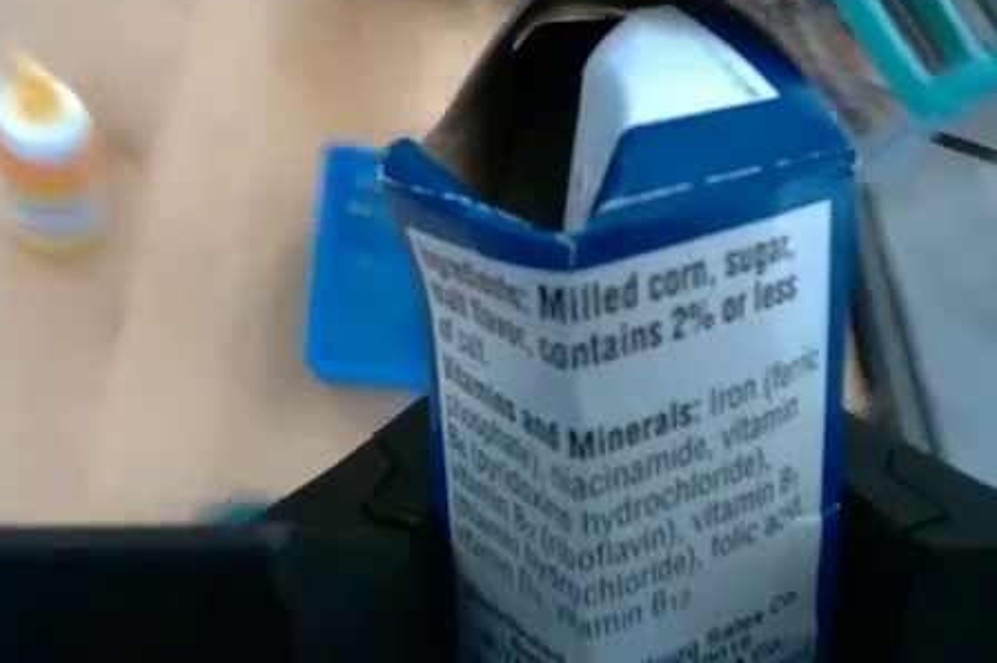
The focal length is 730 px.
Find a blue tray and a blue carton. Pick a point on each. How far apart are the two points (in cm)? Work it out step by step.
Blue tray: at (366, 337), depth ≈ 37.2 cm
Blue carton: at (637, 303), depth ≈ 4.9 cm
Difference in the image plane ≈ 10.7 cm
Depth difference = 37.2 - 4.9 = 32.3 cm
Straight-line distance = sqrt(difference in the image plane^2 + depth difference^2) = sqrt(10.7^2 + 32.3^2) = 34.0 cm
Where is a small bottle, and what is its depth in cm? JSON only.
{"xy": [41, 141], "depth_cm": 25.1}
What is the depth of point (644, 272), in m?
0.049
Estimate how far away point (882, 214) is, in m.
2.149
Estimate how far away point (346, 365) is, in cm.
31.7
